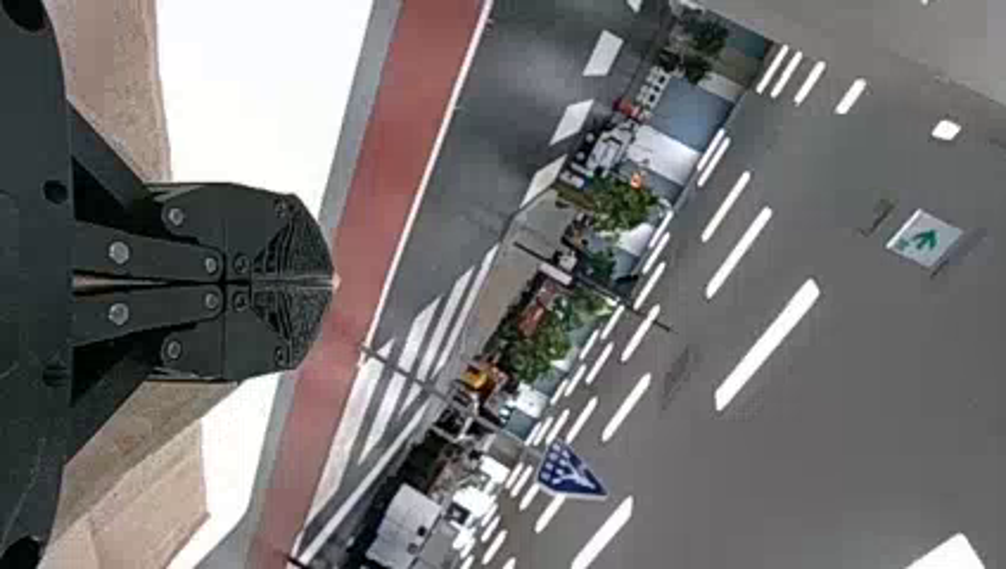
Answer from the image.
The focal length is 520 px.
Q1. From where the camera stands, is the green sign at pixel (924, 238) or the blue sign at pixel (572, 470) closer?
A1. the green sign

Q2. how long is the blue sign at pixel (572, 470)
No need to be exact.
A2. 0.5 m

